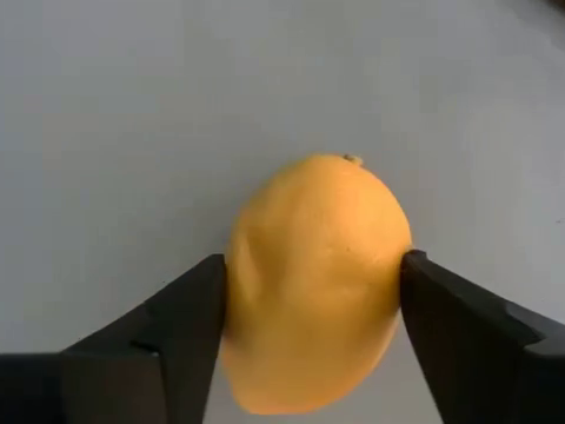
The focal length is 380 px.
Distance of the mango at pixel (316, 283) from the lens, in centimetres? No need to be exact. 9
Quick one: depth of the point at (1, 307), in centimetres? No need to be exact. 14
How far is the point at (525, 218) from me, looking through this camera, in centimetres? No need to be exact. 15
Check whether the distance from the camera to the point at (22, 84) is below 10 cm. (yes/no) No
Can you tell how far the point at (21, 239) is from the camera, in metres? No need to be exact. 0.14
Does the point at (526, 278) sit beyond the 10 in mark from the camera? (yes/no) No
